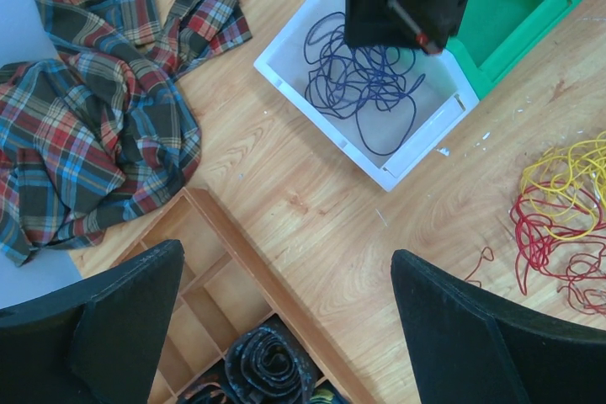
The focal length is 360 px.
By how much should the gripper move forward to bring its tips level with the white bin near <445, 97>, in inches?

9.4 inches

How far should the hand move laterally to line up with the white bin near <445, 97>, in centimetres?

right 15.6 centimetres

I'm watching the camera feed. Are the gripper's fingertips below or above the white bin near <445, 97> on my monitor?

below

